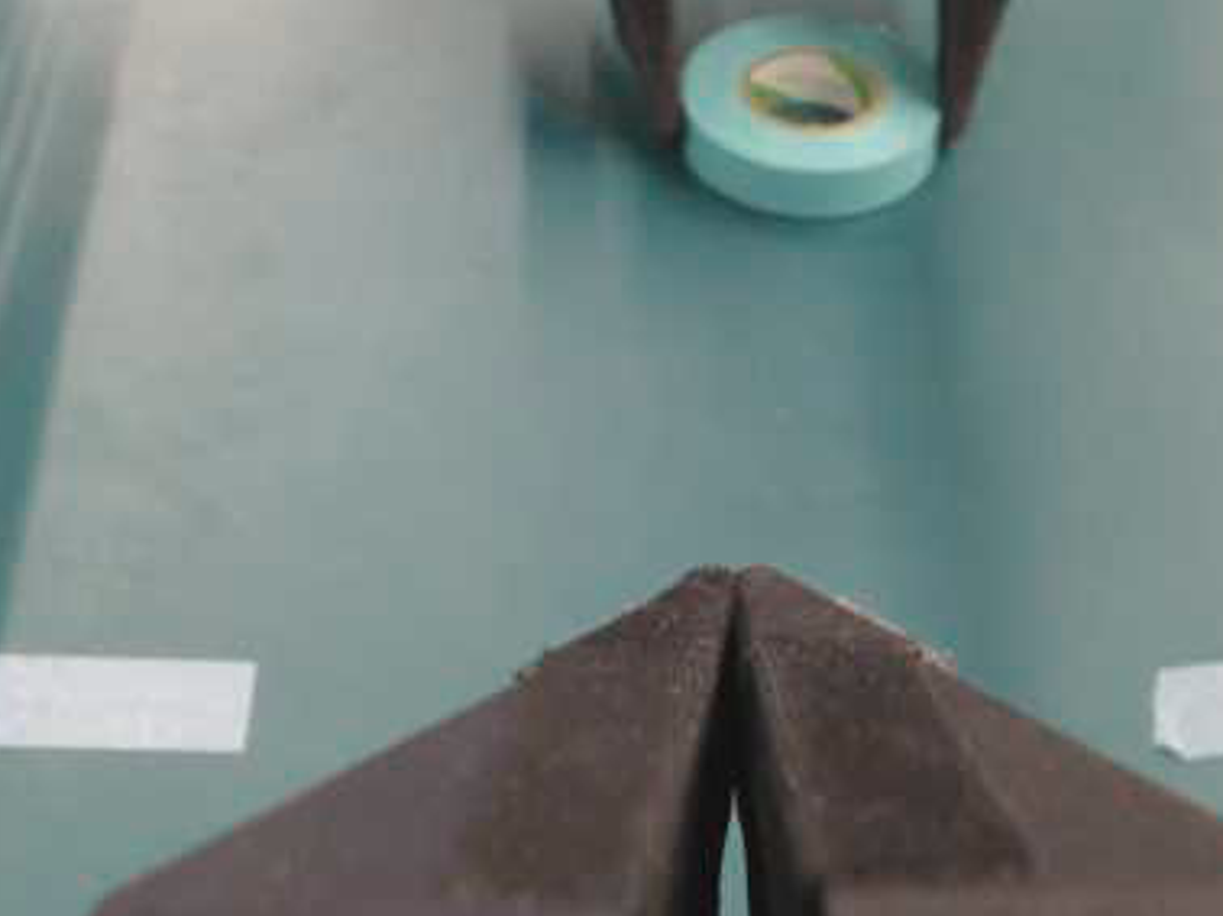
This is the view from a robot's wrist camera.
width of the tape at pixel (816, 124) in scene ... 0.051 m.
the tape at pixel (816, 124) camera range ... 0.416 m.
